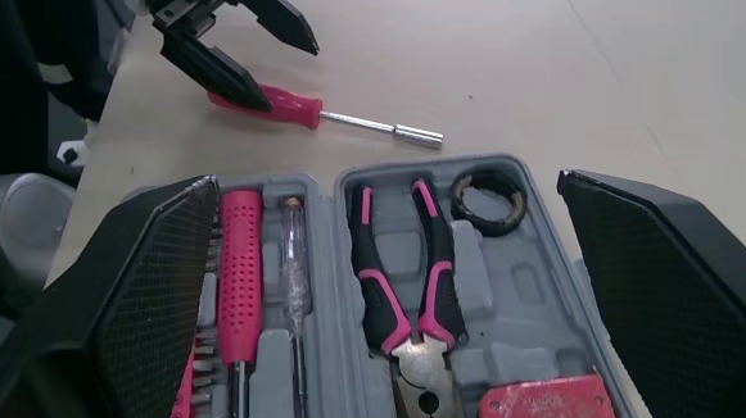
1. Would the test x < width / 2 evaluate to true for the black tape roll near 494,181?
No.
2. To slide the tool case near 663,268 toward the centre of the photo, which side of it should I push, left or right?
Right.
